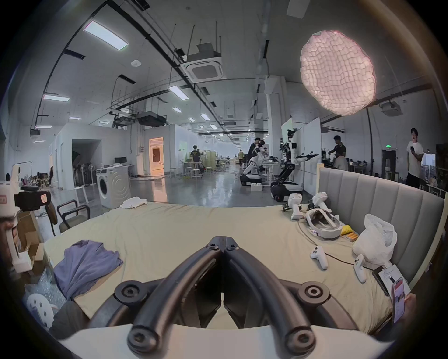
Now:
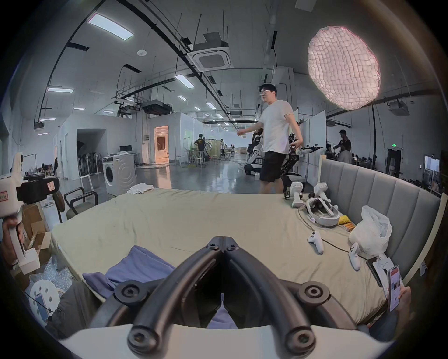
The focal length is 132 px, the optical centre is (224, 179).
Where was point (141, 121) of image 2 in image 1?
[136, 133]
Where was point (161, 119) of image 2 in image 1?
[156, 131]
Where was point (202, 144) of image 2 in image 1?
[197, 155]
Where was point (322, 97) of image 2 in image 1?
[316, 104]
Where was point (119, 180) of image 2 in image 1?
[113, 193]
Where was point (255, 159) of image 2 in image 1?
[251, 170]
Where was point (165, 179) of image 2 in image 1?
[161, 191]
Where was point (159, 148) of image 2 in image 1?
[154, 160]
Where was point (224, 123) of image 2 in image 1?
[218, 134]
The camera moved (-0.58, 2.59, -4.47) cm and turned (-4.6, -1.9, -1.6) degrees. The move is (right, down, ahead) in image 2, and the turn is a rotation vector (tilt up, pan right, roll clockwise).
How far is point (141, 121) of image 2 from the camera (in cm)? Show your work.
Match in image 1: (136, 133)
Lens distortion: too large to triangulate
Depth ≈ 611.7 cm
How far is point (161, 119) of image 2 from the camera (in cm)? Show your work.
Match in image 1: (156, 131)
Lens distortion: too large to triangulate
Depth ≈ 661.6 cm
